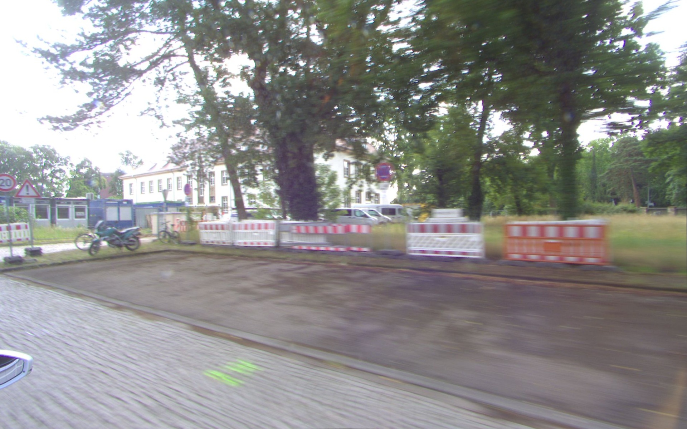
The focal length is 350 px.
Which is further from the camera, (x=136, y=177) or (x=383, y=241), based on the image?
(x=136, y=177)

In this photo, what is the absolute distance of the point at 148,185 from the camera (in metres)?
64.6

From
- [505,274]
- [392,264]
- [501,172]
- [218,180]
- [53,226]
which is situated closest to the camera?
[505,274]

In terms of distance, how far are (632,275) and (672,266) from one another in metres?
1.09

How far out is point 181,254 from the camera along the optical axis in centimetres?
1425

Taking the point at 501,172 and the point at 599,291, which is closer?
the point at 599,291

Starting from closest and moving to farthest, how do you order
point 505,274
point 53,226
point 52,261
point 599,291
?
point 599,291 → point 505,274 → point 52,261 → point 53,226

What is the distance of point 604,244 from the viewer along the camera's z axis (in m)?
8.05

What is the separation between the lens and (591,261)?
8156 mm

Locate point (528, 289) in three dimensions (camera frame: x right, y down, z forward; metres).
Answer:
(3.62, 1.29, 6.88)

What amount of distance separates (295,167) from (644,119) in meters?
12.9

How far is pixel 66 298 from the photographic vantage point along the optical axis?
7.10 metres

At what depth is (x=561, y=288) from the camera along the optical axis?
22.9 ft

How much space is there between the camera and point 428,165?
28.3 metres

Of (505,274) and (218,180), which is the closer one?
(505,274)

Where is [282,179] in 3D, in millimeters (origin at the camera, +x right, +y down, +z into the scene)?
(-2996, -1948, 17026)

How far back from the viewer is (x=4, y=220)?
75.8 feet

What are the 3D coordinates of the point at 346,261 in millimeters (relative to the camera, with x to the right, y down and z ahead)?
(92, 1152, 10414)

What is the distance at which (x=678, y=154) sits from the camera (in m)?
37.2

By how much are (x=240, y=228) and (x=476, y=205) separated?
24335mm

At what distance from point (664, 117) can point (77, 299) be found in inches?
564

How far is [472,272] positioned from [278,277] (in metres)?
4.72

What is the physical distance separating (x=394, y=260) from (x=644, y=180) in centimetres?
8936
